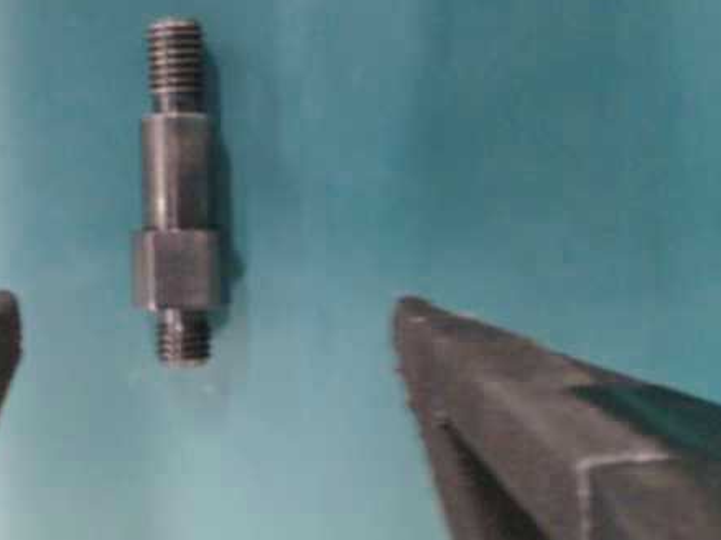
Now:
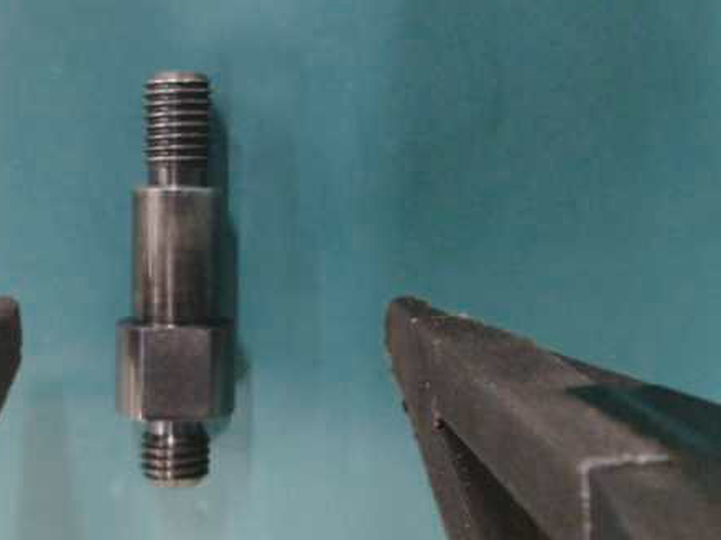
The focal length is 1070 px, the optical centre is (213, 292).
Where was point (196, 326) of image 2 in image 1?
[196, 230]
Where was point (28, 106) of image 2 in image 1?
[50, 51]
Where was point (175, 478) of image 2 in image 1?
[183, 358]
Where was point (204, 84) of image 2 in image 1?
[197, 28]
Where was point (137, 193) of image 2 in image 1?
[143, 120]
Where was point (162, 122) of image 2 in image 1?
[162, 60]
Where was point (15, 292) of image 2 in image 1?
[44, 209]
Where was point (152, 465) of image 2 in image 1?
[163, 348]
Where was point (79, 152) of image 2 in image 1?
[94, 89]
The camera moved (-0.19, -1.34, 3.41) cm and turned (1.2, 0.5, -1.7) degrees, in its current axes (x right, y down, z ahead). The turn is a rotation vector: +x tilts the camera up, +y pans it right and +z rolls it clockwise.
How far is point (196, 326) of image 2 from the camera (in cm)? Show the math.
Same point in image 1: (196, 230)
Lens distortion: small
Corrected for the turn = (196, 230) rotated by (-1.2, -0.5, 1.7) degrees = (188, 252)
Disparity in y = 252 - 326 = -74 px
Pixels from centre = 252 - 292 = -40 px
Depth = (focal length · move down - pixels from centre · move ahead) / disparity = (1070 · (-1.34) - (-40) · 3.41) / (-74) = (-1433.8 - (-136.4)) / (-74) = -1297.4 / (-74) = 17.5 cm
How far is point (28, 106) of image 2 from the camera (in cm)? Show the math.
Same point in image 1: (50, 51)
Lens distortion: small
Corrected for the turn = (50, 51) rotated by (-1.2, -0.5, 1.7) degrees = (48, 69)
Disparity in y = 69 - 106 = -37 px
Pixels from centre = 69 - 292 = -223 px
Depth = (focal length · move down - pixels from centre · move ahead) / disparity = (1070 · (-1.34) - (-223) · 3.41) / (-37) = (-1433.8 - (-760.43)) / (-37) = -673.37 / (-37) = 18.2 cm
